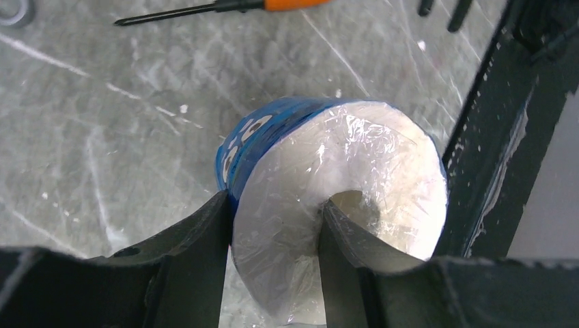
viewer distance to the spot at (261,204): 11.9 cm
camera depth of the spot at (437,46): 30.7 cm
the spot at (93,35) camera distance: 23.4 cm
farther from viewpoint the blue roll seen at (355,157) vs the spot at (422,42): the spot at (422,42)
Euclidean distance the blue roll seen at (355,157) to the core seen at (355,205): 2.2 cm
